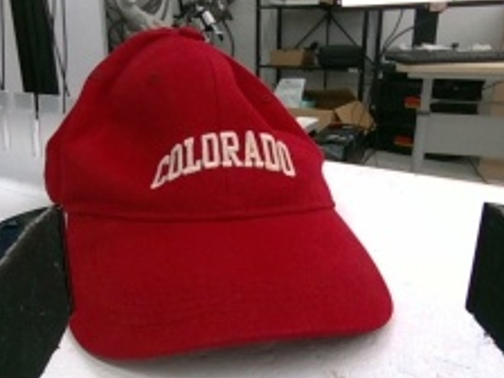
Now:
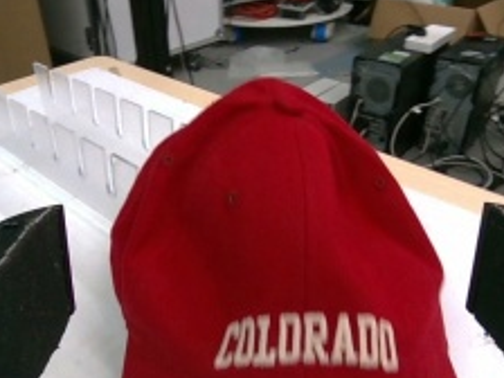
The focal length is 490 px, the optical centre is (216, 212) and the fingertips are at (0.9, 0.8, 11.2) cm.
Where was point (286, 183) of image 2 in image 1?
[196, 61]
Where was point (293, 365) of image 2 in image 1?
[215, 168]
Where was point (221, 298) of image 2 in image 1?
[152, 145]
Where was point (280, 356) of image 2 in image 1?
[204, 163]
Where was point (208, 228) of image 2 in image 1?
[136, 104]
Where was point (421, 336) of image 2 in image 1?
[310, 167]
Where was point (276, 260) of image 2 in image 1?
[194, 104]
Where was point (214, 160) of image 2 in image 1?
[136, 64]
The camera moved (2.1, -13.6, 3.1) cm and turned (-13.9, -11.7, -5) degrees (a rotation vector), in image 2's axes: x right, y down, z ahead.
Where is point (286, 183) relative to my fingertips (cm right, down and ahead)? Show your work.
Same point in image 1: (196, 61)
Lens distortion: small
Without the rotation = (196, 61) rotated by (13.9, 11.7, 5) degrees = (322, -84)
Shift in y = -84 - 183 = -267 px
Pixels from centre = -84 - 212 = -296 px
Depth = (focal length × move down - pixels from centre × move ahead) / shift = (490 × (-13.6) - (-296) × 3.1) / (-267) = (-6664 - (-917.6)) / (-267) = -5746.4 / (-267) = 21.5 cm
Right of the camera = (x - centre x) × depth / focal length = (286 - 216) × 21.5 / 490 = 3.1 cm
Down from the camera = (y - centre y) × depth / focal length = (183 - 212) × 21.5 / 490 = -1.3 cm
Offset = (right, down, depth) - fingertips = (3.1, -1.3, 21.5) - (0.9, 0.8, 11.2) = (2.2, -2.1, 10.3) cm
If I closed now, would that point be between the fingertips? no
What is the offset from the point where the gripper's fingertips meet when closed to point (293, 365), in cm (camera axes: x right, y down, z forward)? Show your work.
Same point in image 1: (215, 168)
Lens distortion: small
Without the rotation = (215, 168) rotated by (13.9, 11.7, 5) degrees = (329, 45)
Shift in y = 45 - 365 = -320 px
Pixels from centre = 45 - 212 = -167 px
Depth = (focal length × move down - pixels from centre × move ahead) / shift = (490 × (-13.6) - (-167) × 3.1) / (-320) = (-6664 - (-517.7)) / (-320) = -6146.3 / (-320) = 19.2 cm
Right of the camera = (x - centre x) × depth / focal length = (293 - 216) × 19.2 / 490 = 3.0 cm
Down from the camera = (y - centre y) × depth / focal length = (365 - 212) × 19.2 / 490 = 6.0 cm
Offset = (right, down, depth) - fingertips = (3.0, 6.0, 19.2) - (0.9, 0.8, 11.2) = (2.1, 5.2, 8.0) cm
If I closed now, would that point be between the fingertips? no
